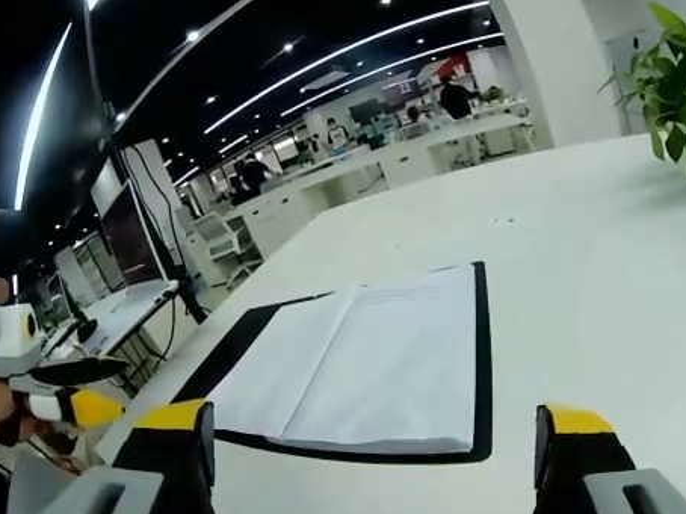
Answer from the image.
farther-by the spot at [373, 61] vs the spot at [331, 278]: 4.92 meters
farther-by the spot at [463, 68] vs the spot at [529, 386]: 5.23 meters
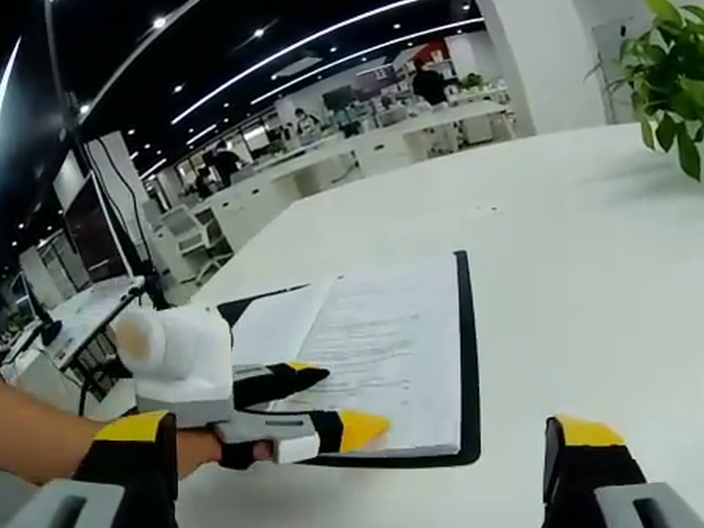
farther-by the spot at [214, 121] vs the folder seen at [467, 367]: 5.12 meters
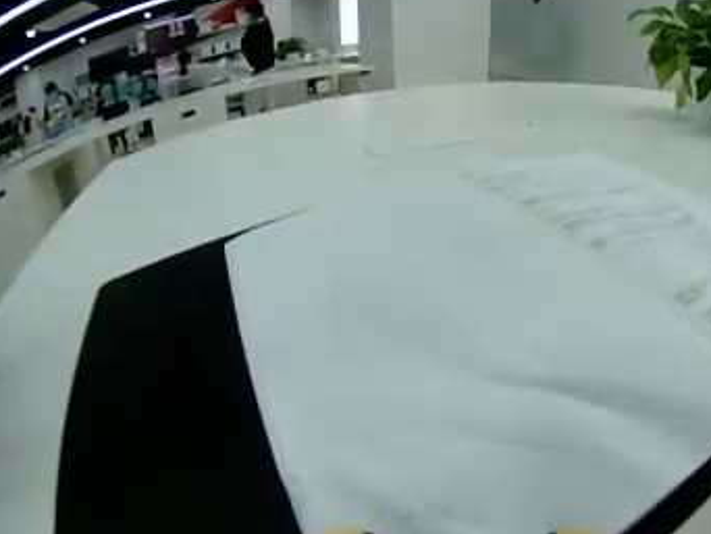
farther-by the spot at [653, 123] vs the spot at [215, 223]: 0.26 meters
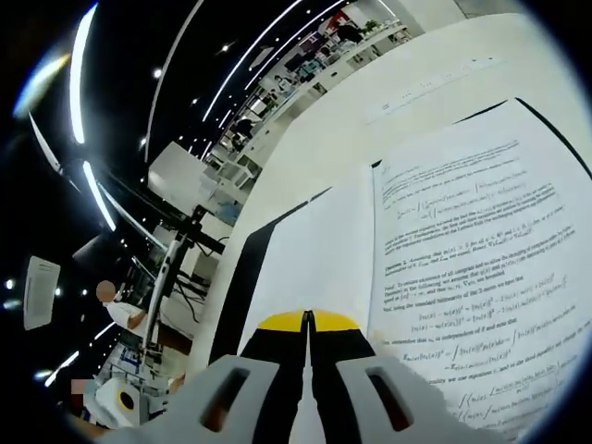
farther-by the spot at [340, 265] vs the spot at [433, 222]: 0.05 meters
